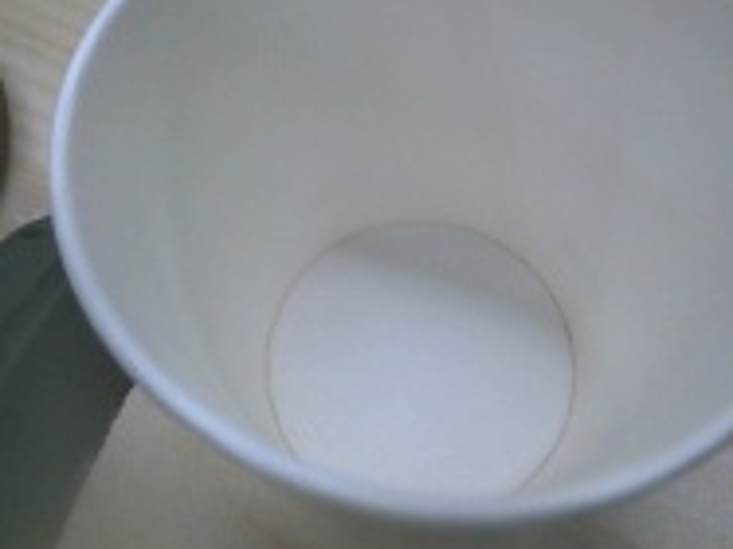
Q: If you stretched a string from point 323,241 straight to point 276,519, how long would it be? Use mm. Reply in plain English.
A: From point 323,241 to point 276,519 it is 47 millimetres.
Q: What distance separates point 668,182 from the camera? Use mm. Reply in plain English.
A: The distance between the lens and point 668,182 is 91 millimetres.
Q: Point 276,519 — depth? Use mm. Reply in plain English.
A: Relative to the camera, point 276,519 sits at a depth of 144 millimetres.
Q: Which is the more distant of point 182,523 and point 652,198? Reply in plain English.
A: Measured from the camera, the farther of point 182,523 and point 652,198 is point 182,523.
